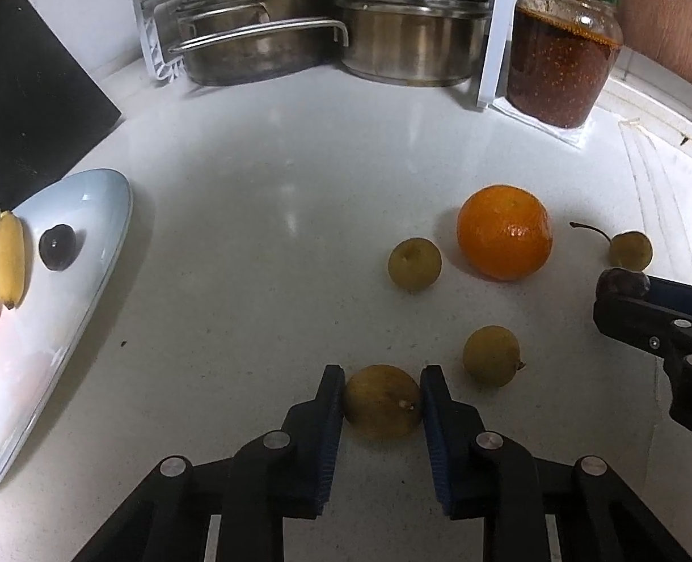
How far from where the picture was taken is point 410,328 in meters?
0.14

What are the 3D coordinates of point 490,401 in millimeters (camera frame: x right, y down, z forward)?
(56, 48, 123)

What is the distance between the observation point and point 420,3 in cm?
22.3

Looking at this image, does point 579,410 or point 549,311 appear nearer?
point 579,410

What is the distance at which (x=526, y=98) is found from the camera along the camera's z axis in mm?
254

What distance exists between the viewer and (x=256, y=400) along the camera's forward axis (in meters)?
0.13

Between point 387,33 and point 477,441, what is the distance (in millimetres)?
323

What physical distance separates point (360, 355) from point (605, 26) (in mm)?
315

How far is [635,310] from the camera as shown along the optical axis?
0.10 meters

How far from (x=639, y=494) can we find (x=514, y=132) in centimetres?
27.2

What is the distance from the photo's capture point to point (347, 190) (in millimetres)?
201

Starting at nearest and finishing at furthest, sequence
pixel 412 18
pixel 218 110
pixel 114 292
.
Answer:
1. pixel 114 292
2. pixel 412 18
3. pixel 218 110

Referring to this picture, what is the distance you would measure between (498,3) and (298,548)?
1.081 feet

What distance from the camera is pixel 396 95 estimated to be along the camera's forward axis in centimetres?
28.7

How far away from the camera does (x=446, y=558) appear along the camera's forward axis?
88mm

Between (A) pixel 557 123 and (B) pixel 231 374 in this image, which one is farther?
(A) pixel 557 123

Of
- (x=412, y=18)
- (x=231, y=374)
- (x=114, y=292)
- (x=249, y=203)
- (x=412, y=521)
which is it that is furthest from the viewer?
(x=412, y=18)

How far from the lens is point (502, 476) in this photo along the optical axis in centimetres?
5.9

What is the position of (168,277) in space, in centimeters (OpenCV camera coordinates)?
(-9.5, -0.2, 16.8)

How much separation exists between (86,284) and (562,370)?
0.25m

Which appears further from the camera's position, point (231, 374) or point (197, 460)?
point (231, 374)

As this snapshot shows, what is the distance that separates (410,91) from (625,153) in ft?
0.73

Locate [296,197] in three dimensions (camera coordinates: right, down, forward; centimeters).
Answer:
(-3.0, -4.9, 19.9)
